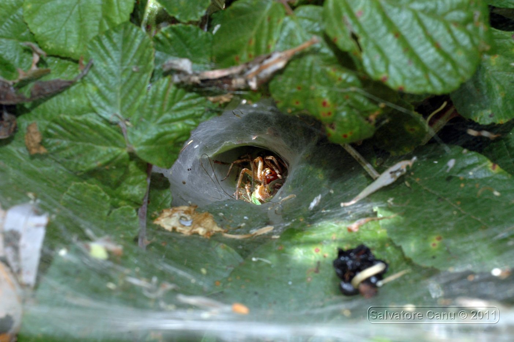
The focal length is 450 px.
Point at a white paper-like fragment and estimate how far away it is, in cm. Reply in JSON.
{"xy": [383, 180], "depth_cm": 13.2}
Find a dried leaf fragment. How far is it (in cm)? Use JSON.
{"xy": [188, 221], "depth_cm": 13.6}
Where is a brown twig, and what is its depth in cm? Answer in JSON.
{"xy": [143, 211], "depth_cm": 12.7}
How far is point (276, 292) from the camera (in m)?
0.114
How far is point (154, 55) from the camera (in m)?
0.117
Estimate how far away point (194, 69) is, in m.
0.116
